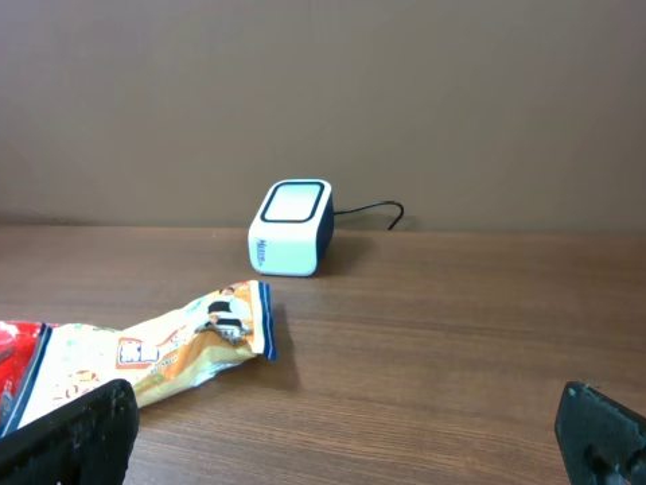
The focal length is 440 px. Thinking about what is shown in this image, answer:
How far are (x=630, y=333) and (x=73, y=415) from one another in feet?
1.430

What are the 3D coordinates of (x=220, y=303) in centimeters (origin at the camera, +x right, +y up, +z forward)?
(-9.2, -5.5, 40.1)

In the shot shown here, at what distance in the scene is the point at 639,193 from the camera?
522 mm

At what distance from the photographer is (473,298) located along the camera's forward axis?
45.2 centimetres

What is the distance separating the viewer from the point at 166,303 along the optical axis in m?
0.518

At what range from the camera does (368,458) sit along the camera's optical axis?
0.967 feet

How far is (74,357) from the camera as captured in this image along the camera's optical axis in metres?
0.381

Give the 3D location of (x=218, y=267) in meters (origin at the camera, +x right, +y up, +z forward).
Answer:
(-0.138, -0.033, 0.592)

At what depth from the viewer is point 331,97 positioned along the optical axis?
590 millimetres

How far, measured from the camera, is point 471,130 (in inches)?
21.72

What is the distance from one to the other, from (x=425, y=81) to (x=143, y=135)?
44.5 cm

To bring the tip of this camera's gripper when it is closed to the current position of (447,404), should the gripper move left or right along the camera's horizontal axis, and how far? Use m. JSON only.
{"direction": "right", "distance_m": 0.090}

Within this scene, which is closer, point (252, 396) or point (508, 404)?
point (508, 404)

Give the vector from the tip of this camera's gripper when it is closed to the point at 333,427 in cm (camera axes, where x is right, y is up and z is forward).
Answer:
(0.3, -10.2, 22.8)

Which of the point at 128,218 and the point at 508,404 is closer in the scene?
the point at 508,404

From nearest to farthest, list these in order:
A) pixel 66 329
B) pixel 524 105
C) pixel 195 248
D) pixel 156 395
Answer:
pixel 156 395
pixel 66 329
pixel 524 105
pixel 195 248

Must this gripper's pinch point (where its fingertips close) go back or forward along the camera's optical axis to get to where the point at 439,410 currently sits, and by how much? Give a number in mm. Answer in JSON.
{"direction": "forward", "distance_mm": 229}

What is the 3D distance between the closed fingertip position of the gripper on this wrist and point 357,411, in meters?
0.257

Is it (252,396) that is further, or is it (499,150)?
(499,150)

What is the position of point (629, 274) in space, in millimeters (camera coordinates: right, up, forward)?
(334, -35, 455)

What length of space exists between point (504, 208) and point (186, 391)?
0.450 metres

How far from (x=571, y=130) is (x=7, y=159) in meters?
0.922

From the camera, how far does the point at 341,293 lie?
1.625 ft

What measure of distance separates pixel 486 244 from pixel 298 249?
24.4cm

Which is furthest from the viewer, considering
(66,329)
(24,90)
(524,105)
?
(24,90)

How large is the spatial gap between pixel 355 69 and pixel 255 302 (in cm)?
33.5

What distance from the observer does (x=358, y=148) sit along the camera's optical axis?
0.609m
